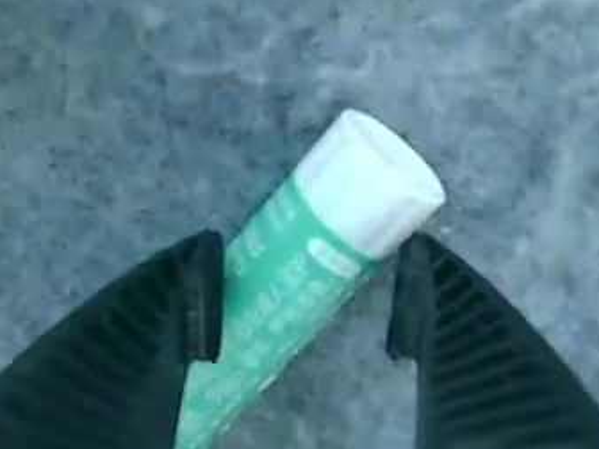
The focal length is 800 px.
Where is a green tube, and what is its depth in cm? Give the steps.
Position in the image: (296, 277)
Edges: (224, 259), (310, 340)
Size in the image = √((310 - 224)² + (340 - 259)²) = 118 px
Real size ≈ 1.8 cm
Distance = focal length · real size / size in the image = 800 · 1.8 / 118 = 12.2 cm
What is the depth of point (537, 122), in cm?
12.0
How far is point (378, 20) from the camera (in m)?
0.124
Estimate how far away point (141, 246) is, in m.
0.142
